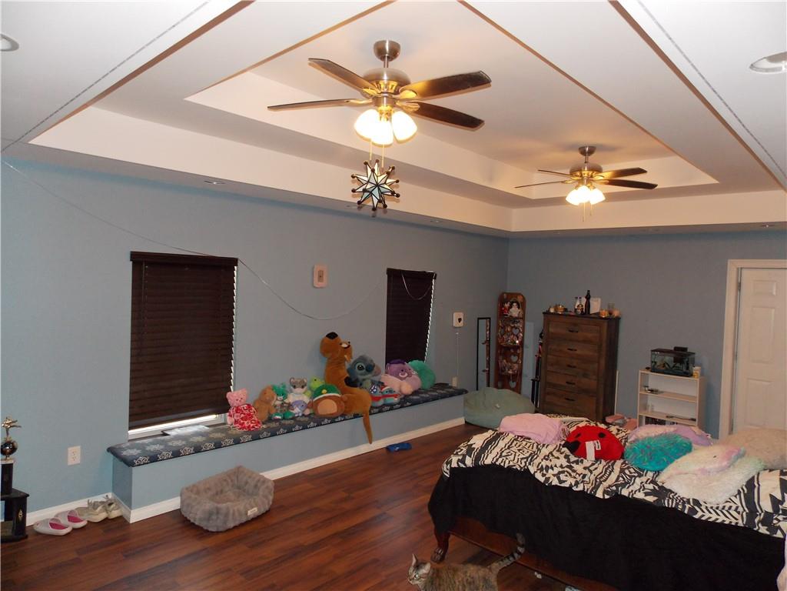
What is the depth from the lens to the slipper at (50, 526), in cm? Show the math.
Edges: (33, 525), (72, 528)
Actual size across the view ≈ 26.1 cm
Size in the image = √((72 - 33)² + (528 - 525)²) = 39 px
Focal length ≈ 520 px
Distance from the camera = focal length × actual size / size in the image = 520 × 26.1 / 39 = 348.0 cm
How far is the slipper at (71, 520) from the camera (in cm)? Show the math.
Edges: (55, 515), (87, 523)
Actual size across the view ≈ 22.7 cm
Size in the image = √((87 - 55)² + (523 - 515)²) = 33 px
Distance from the camera = focal length × actual size / size in the image = 520 × 22.7 / 33 = 357.7 cm
